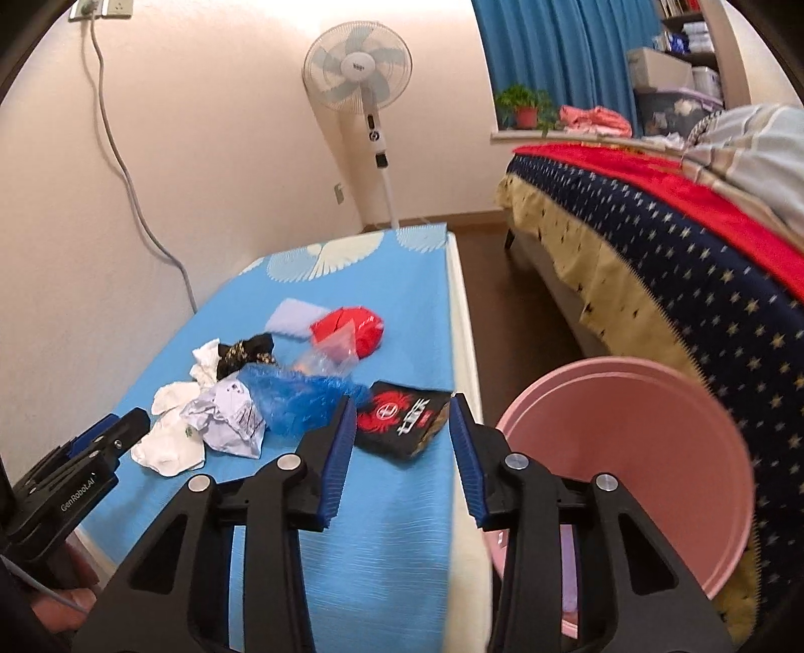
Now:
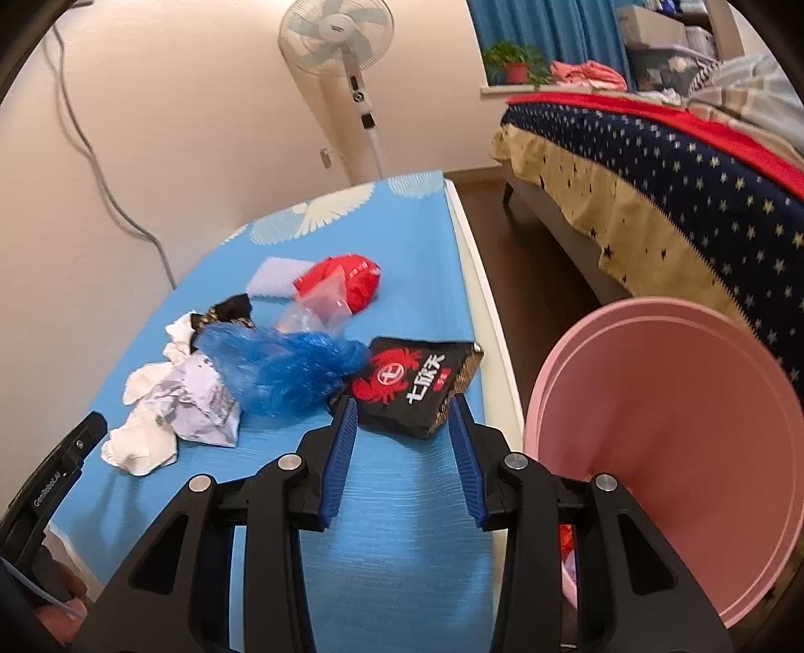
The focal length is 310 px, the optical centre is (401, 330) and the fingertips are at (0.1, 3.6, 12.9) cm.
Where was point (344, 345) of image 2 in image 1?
[353, 387]
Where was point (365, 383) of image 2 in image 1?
[366, 416]
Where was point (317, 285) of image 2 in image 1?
[332, 333]
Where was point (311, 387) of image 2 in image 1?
[326, 417]
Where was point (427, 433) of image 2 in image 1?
[411, 456]
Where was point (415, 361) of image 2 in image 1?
[406, 403]
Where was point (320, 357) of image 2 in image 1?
[335, 395]
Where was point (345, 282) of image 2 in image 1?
[355, 333]
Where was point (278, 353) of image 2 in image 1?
[303, 390]
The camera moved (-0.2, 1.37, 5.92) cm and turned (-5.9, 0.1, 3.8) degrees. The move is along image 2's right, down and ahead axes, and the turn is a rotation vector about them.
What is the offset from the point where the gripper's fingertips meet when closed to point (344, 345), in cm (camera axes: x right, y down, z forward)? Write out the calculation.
In image 1: (353, 387)
Lens distortion: too large to triangulate
Depth by eye ≈ 18.3 cm
Right of the camera = (x - centre x) * depth / focal length = (344 - 401) * 18.3 / 310 = -3.4 cm
Down from the camera = (y - centre y) * depth / focal length = (345 - 330) * 18.3 / 310 = 0.9 cm
Offset = (right, down, depth) - fingertips = (-3.4, 0.9, 18.3) - (0.1, 3.6, 12.9) = (-3.5, -2.7, 5.4) cm
Between the fingers? no
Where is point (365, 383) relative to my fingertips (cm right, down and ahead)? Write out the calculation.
In image 1: (366, 416)
Lens distortion: small
With the camera's turn undone = (366, 416) rotated by (5.9, -0.1, -3.8) degrees = (371, 385)
Disparity in x = 371 - 365 = 6 px, too small to triangulate
Depth by eye ≈ 18.9 cm
Right of the camera = (x - centre x) * depth / focal length = (365 - 401) * 18.9 / 310 = -2.2 cm
Down from the camera = (y - centre y) * depth / focal length = (383 - 330) * 18.9 / 310 = 3.2 cm
Offset = (right, down, depth) - fingertips = (-2.2, 3.2, 18.9) - (0.1, 3.6, 12.9) = (-2.3, -0.4, 6.0) cm
Between the fingers? no
